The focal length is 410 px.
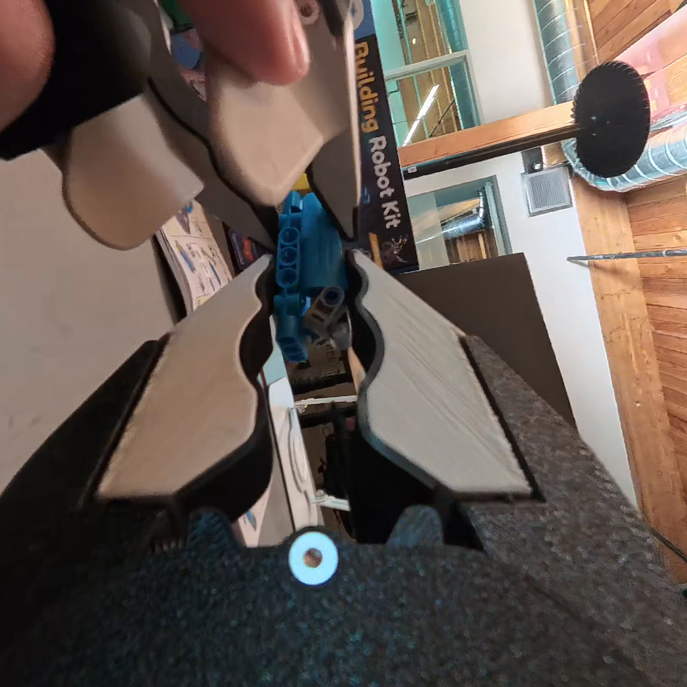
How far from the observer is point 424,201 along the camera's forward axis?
3942mm

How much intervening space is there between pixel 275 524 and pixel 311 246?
39.1 cm

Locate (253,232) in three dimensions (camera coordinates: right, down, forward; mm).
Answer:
(-33, -40, 139)

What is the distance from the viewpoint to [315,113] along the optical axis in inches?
3.70

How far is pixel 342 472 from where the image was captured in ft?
8.62

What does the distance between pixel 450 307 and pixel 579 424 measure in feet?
13.84

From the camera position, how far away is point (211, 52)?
65 millimetres

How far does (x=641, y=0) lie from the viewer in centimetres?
292.3

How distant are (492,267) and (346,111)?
1.766ft

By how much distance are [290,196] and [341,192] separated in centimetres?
2.2

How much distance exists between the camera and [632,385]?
4001 millimetres

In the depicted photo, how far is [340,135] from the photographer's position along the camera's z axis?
104 mm

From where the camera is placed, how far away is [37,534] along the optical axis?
58mm

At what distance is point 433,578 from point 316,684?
1.7 cm

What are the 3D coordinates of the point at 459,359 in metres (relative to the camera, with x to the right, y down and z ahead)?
(0.024, 0.003, 0.091)

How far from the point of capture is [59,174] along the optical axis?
187mm

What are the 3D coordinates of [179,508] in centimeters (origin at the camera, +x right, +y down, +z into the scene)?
(-2.6, 2.5, 6.4)
